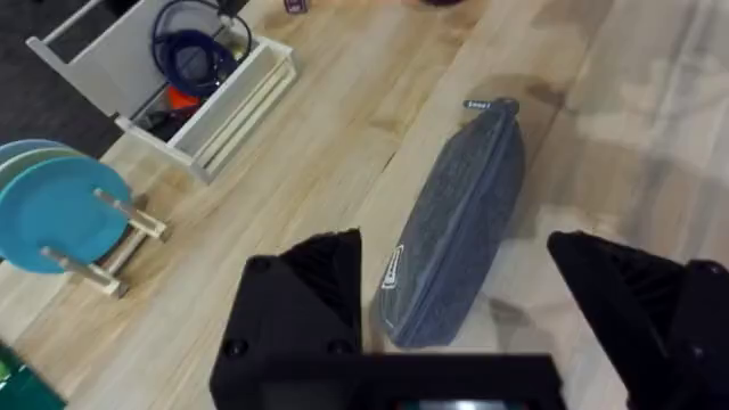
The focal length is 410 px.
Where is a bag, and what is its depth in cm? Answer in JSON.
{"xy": [444, 254], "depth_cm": 29.8}
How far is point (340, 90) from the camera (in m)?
0.502
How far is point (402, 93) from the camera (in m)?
0.488
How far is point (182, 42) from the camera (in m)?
0.471
